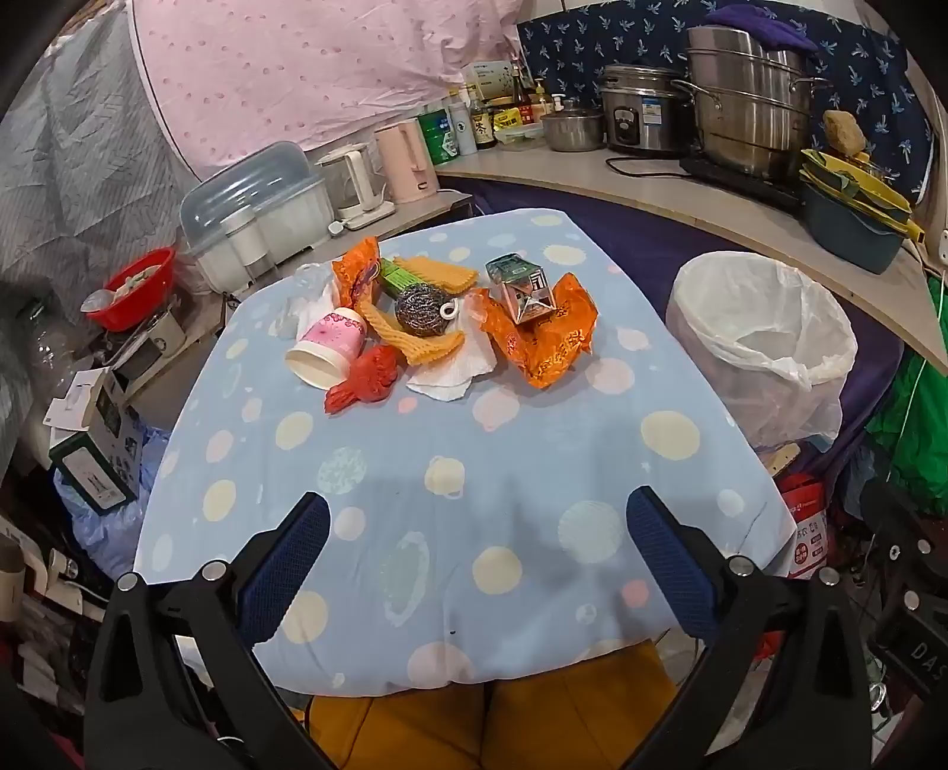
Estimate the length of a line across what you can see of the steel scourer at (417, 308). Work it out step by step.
Real size ≈ 4.9 cm
Edge pixels: (395, 306), (440, 312)
Apparent size = sqrt((440 - 395)^2 + (312 - 306)^2) = 45 px
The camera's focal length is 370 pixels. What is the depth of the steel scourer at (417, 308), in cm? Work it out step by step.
Distance from the camera = focal length * real size / apparent size = 370 * 4.9 / 45 = 40.3 cm
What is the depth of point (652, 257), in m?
0.659
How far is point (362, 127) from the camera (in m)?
0.904
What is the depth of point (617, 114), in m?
0.682
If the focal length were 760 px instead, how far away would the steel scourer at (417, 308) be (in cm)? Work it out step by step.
Distance from the camera = focal length * real size / apparent size = 760 * 4.9 / 45 = 82.8 cm
